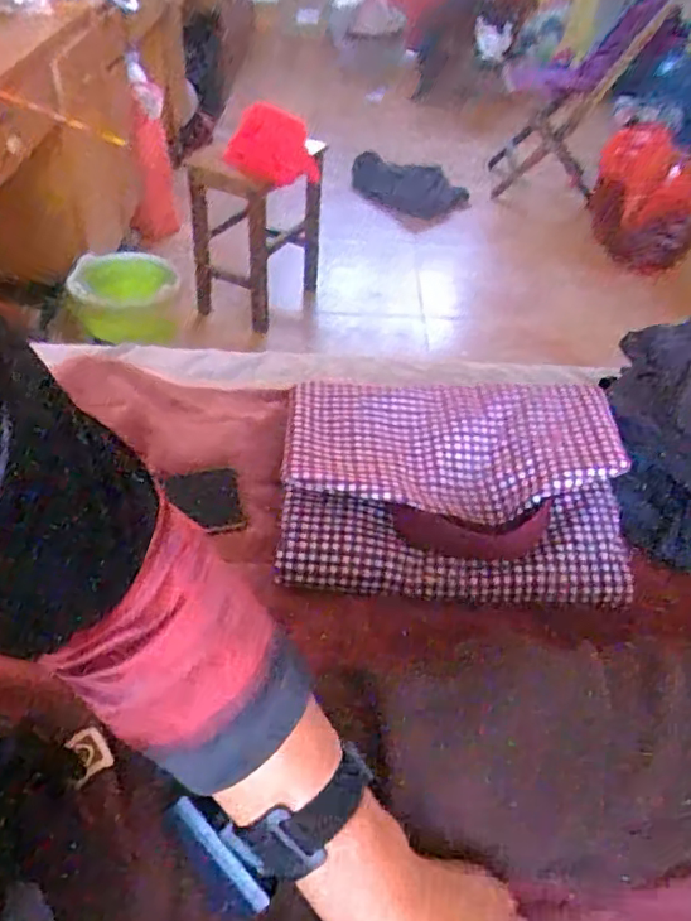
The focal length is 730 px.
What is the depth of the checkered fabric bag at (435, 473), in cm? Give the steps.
Opposite edges: (283, 458), (628, 466)
Real span ≈ 33.7 cm
Apparent span = √((628 - 283)² + (466 - 458)²) = 345 px
Distance = focal length · real span / apparent span = 730 · 33.7 / 345 = 71.3 cm
